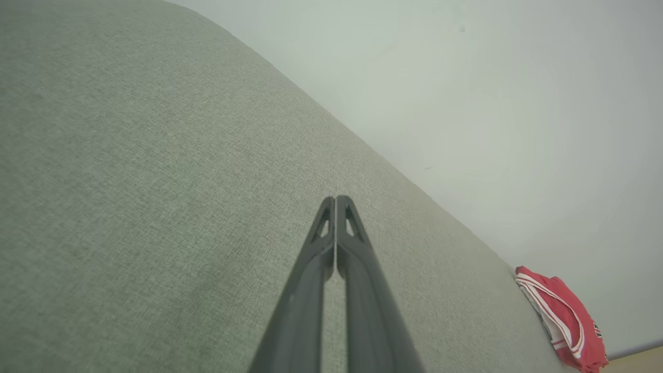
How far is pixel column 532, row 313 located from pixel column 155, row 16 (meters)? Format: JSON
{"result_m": 0.749}
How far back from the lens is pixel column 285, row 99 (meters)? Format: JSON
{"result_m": 0.344}
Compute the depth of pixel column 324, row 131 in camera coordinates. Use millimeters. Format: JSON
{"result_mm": 352}
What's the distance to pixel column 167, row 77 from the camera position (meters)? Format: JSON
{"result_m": 0.234}
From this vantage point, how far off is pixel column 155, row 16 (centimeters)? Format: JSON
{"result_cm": 30.0}
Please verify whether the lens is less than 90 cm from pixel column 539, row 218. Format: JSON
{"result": true}
